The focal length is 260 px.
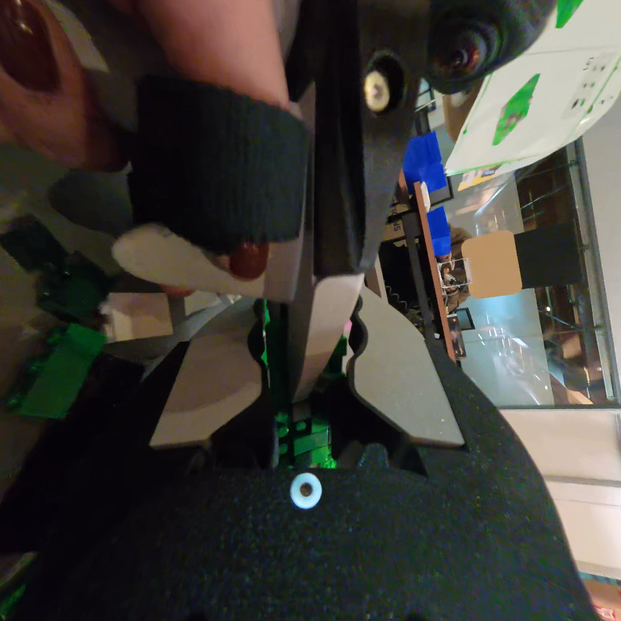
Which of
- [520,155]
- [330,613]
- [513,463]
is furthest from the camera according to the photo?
[520,155]

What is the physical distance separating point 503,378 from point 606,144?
270.8 cm

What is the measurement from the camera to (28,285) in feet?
0.24

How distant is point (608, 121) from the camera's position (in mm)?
2589

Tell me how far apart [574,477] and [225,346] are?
5074 mm

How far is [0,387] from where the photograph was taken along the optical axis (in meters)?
0.07

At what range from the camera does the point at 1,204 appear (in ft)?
0.23

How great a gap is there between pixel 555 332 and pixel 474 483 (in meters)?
4.23

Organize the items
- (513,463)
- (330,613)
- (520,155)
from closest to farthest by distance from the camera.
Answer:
1. (330,613)
2. (513,463)
3. (520,155)

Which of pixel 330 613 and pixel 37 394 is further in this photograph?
pixel 37 394

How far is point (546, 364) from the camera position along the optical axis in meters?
3.19

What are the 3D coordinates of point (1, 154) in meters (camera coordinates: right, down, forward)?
(-0.085, -0.043, 0.072)

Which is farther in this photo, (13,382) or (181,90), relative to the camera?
(13,382)

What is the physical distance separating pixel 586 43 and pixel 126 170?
0.42 meters

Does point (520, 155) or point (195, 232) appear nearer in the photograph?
point (195, 232)

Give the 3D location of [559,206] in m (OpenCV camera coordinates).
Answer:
(2.900, -1.217, 3.040)

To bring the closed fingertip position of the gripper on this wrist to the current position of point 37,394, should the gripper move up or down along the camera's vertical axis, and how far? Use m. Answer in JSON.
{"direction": "down", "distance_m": 0.031}

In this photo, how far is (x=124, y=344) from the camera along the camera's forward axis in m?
0.09

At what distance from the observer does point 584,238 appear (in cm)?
289.9

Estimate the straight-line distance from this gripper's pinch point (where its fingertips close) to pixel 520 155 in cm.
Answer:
38.1

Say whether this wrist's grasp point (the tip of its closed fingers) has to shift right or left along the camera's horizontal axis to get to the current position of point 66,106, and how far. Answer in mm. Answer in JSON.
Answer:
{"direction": "left", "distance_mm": 48}

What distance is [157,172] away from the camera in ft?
0.15

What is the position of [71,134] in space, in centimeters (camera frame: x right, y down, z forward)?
(-5.2, -3.8, 5.7)

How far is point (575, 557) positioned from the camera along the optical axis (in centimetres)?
341.3

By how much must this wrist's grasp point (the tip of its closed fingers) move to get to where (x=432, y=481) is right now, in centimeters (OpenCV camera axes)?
(2.5, 4.3, -9.3)

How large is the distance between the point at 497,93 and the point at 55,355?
389mm

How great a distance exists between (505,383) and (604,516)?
191.1cm
